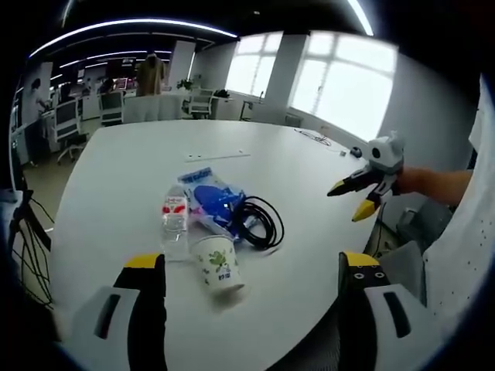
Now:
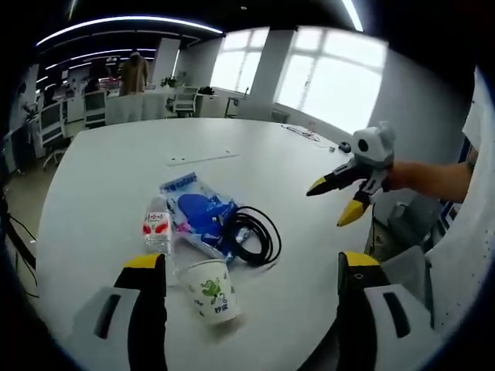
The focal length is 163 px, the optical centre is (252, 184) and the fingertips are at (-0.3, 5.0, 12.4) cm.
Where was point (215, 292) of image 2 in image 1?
[220, 262]
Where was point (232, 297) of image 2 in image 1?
[235, 269]
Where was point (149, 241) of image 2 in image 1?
[167, 221]
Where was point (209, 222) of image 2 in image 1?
[221, 209]
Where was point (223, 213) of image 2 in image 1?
[234, 202]
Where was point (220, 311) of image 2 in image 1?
[222, 279]
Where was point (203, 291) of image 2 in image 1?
[210, 260]
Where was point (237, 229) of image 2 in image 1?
[245, 217]
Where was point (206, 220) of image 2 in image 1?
[218, 207]
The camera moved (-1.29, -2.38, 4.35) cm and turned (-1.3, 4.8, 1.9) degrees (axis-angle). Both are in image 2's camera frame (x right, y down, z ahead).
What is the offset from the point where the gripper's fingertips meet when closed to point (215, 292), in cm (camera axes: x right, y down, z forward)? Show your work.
Same point in image 1: (220, 262)
Lens distortion: too large to triangulate
Depth ≈ 15.9 cm
Right of the camera ≈ -4.3 cm
Down from the camera ≈ 12.9 cm
From the fingertips = (right, down, depth) − fingertips = (-4.3, 12.9, 15.9) − (-0.3, 5.0, 12.4) = (-4.0, 7.9, 3.5) cm
Is that point where the fingertips would close? no
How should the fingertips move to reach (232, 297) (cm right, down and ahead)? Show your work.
Same point in image 1: (235, 269)
Lens distortion: too large to triangulate
Depth ≈ 16.4 cm
Right of the camera ≈ -2.4 cm
Down from the camera ≈ 14.0 cm
From the fingertips = (right, down, depth) − fingertips = (-2.4, 14.0, 16.4) − (-0.3, 5.0, 12.4) = (-2.1, 9.0, 4.0) cm
Is that point where the fingertips would close? no
